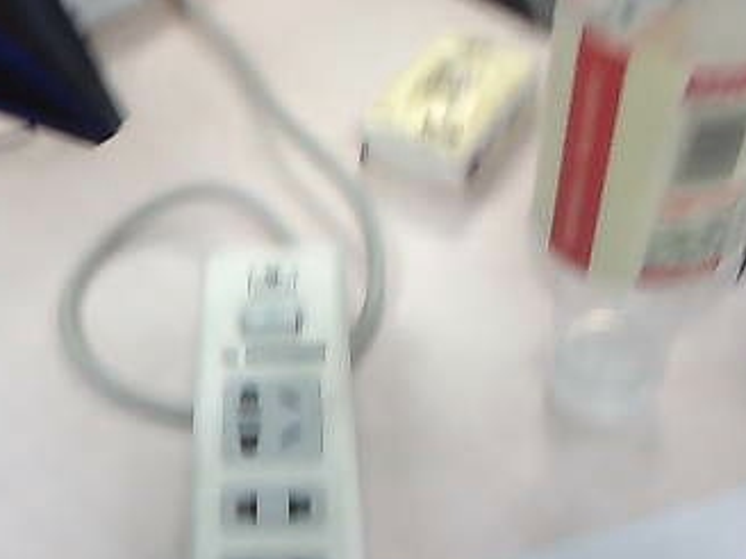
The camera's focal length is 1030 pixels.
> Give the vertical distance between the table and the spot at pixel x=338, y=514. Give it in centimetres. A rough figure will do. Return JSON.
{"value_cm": 4}
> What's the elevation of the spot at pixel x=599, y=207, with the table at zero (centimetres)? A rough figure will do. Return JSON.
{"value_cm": 13}
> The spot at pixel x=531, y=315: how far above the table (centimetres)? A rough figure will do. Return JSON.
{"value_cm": 0}
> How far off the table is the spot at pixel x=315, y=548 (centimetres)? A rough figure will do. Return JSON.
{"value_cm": 4}
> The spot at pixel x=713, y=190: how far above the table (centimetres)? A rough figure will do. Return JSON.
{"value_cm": 14}
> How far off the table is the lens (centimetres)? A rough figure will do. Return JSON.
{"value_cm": 35}
